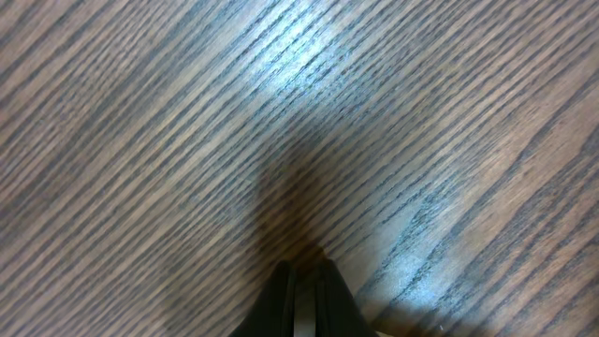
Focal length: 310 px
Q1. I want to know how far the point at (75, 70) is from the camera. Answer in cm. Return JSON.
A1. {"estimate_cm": 9.4}

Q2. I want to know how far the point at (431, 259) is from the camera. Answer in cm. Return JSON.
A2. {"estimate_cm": 9.6}

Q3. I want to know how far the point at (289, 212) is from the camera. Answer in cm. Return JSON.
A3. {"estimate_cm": 9.6}

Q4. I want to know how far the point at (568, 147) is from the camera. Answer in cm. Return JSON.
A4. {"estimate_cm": 8.9}

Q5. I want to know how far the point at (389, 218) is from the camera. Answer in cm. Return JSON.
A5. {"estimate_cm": 9.5}

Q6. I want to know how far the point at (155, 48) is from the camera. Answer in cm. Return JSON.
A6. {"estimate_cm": 9.2}

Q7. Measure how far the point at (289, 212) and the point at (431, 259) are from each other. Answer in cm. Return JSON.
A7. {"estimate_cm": 4.7}

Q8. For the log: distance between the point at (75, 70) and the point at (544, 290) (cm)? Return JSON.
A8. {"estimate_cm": 16.3}

